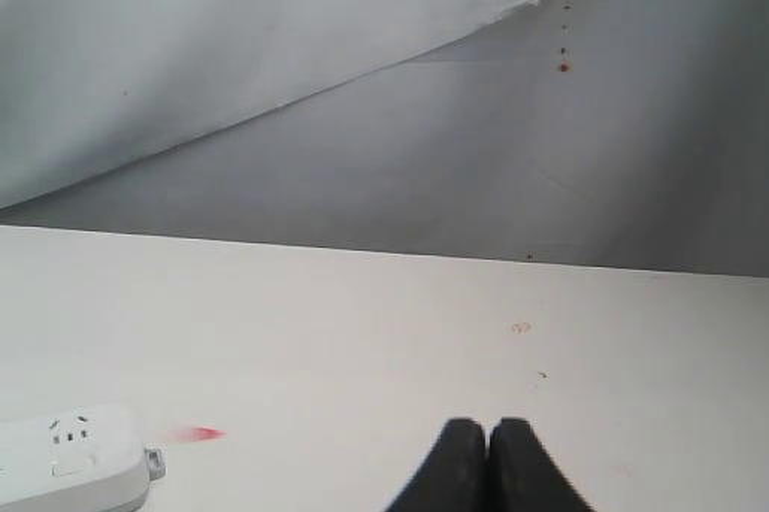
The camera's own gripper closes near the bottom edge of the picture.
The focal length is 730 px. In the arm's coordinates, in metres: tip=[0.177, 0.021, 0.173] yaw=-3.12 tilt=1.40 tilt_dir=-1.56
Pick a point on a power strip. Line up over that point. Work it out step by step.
Power strip: at (78, 469)
Where the gripper would land: below the image
Error right in the image ≈ -0.181 m
Error up in the image ≈ 0.183 m
Image right, in the arm's axes = (cos(yaw), sin(yaw)) = (cos(-3.12), sin(-3.12)) = (-1.000, -0.022)
Image up, in the arm's axes = (-sin(yaw), cos(yaw)) = (0.022, -1.000)
Move = error right * image right + error up * image up = -0.181 * (-1.000, -0.022) + 0.183 * (0.022, -1.000) = (0.185, -0.179) m
Goal = tip + move = (0.177, 0.021) + (0.185, -0.179) = (0.362, -0.158) m
Distance to move = sqrt(0.185^2 + (-0.179)^2) = 0.257 m
Already lined up (within 0.02 m)? 0.257 >= 0.02, so no
